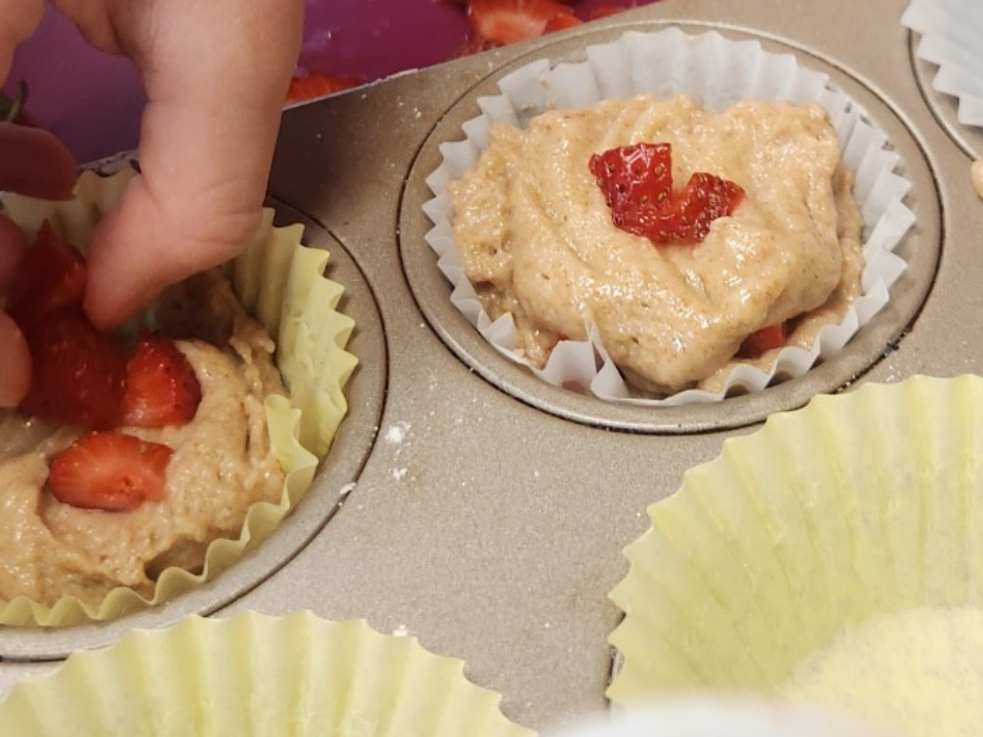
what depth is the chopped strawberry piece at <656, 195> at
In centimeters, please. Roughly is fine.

~25 centimeters.

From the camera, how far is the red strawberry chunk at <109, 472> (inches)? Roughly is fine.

~9 inches.

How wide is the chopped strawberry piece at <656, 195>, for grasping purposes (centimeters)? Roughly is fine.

~1 centimeter.

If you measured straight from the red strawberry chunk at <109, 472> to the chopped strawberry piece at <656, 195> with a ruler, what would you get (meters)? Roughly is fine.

~0.07 meters.

